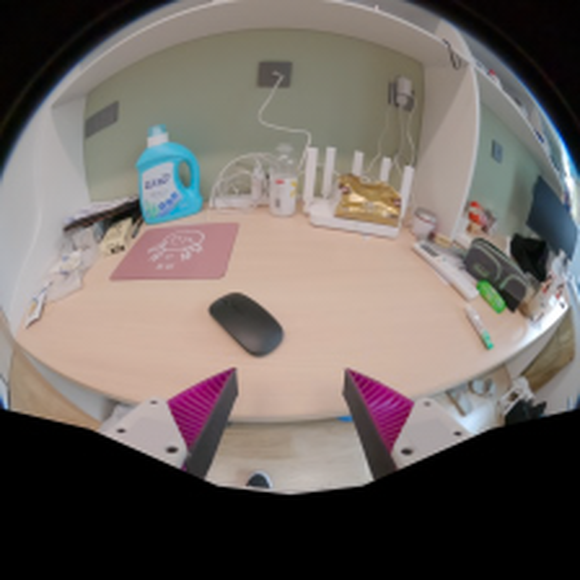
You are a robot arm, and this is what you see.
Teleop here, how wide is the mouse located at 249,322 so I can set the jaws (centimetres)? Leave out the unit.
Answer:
5.0
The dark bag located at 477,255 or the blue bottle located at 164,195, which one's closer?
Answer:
dark bag
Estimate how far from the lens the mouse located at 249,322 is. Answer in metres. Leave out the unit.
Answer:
0.278
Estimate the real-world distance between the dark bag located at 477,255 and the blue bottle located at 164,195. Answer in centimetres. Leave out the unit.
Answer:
78.5
